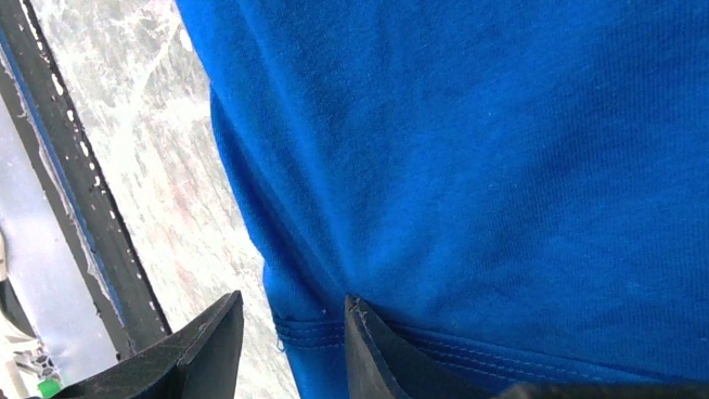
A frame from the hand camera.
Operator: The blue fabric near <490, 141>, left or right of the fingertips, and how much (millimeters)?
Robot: 42 mm to the right
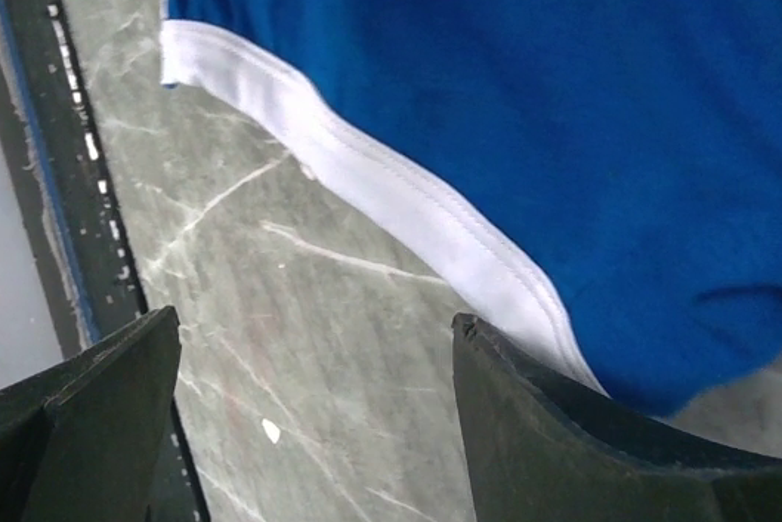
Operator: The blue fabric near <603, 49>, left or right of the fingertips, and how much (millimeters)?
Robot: 57 mm to the right
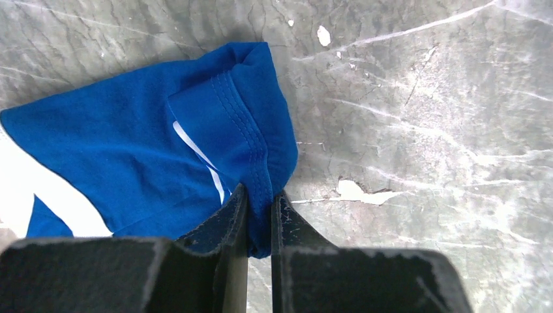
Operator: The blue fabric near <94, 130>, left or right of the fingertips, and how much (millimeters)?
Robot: 89 mm to the left
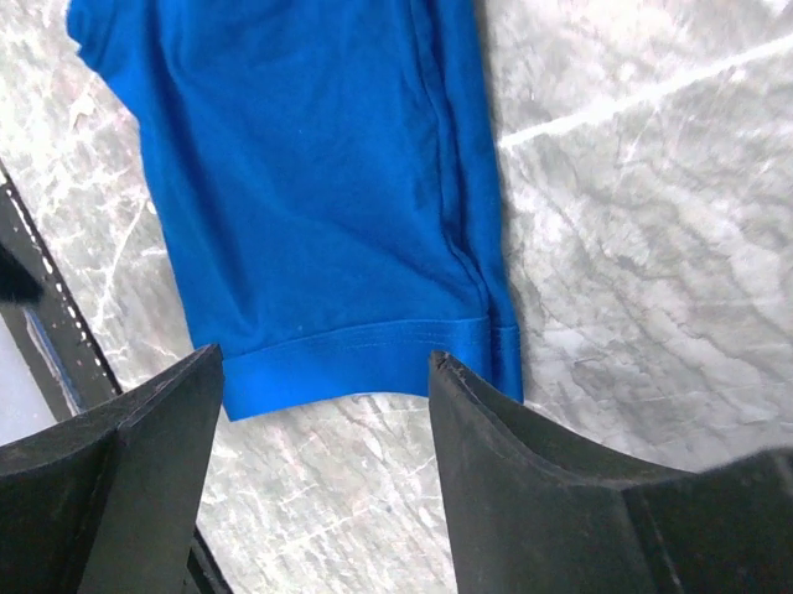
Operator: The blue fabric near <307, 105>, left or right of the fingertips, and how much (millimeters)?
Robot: 8 mm to the left
